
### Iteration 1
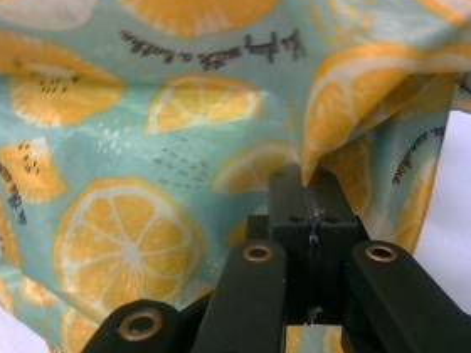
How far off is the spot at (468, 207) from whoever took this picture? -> 8.4 inches

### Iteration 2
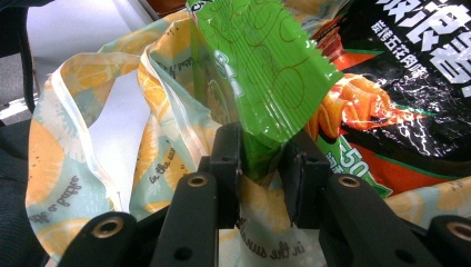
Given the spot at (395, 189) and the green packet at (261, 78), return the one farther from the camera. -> the spot at (395, 189)
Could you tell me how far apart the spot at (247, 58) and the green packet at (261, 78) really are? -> 0.4 inches
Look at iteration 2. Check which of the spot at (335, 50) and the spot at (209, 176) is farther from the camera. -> the spot at (335, 50)
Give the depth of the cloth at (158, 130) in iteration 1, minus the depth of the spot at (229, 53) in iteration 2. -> 1.2 inches

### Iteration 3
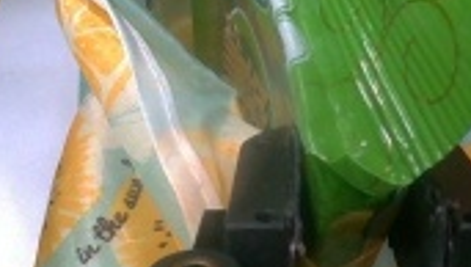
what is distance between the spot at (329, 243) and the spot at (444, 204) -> 0.8 inches
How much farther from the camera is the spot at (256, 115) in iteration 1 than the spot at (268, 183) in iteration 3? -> 1.5 inches
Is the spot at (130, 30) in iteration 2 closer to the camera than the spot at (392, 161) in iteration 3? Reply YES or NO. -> NO

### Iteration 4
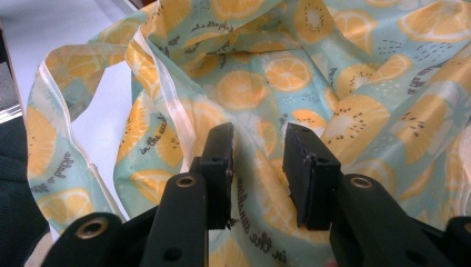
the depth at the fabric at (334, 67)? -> 8.2 inches
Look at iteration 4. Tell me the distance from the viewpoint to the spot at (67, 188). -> 4.3 inches
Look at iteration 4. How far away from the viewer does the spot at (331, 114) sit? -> 8.1 inches
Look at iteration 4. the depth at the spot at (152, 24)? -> 6.6 inches
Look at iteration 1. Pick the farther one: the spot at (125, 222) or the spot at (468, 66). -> the spot at (125, 222)
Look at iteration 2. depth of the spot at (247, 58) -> 3.5 inches
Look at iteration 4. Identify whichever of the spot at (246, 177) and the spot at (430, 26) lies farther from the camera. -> the spot at (430, 26)
